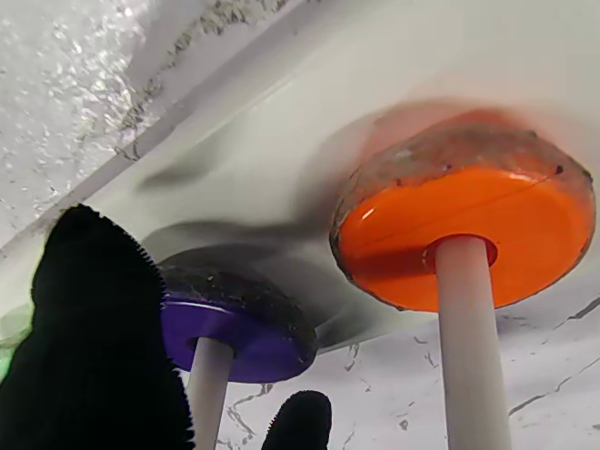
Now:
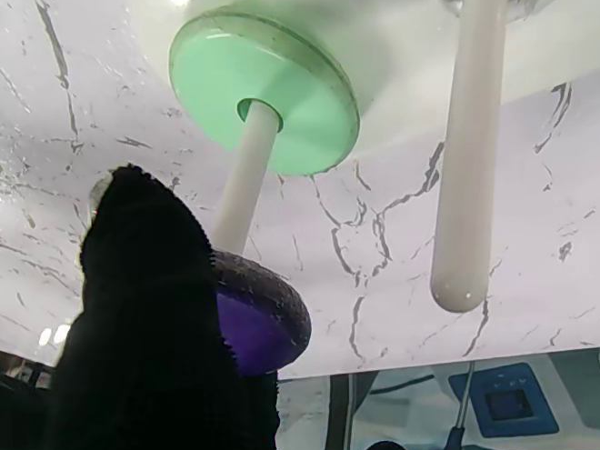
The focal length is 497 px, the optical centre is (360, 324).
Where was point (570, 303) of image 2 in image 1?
out of view
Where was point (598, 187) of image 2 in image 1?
[411, 389]
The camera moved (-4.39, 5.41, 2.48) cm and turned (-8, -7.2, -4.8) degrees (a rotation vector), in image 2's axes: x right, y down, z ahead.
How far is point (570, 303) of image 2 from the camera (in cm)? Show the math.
Match in image 1: out of view, so can't triangulate
Depth ≈ 27.9 cm
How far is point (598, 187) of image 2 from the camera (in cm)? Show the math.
Match in image 1: (411, 389)
Lens distortion: small
Without the rotation = (411, 389) rotated by (8, 7.2, 4.8) degrees = (472, 327)
Parallax in y = 327 − 187 = 140 px
Pixels from centre = 327 − 324 = 3 px
Depth = (focal length × move down − pixels from centre × move ahead) ÷ parallax = (497 × 5.41 − 3 × 2.48) ÷ 140 = (2688.77 − 7.44) ÷ 140 = 2681.33 ÷ 140 = 19.2 cm
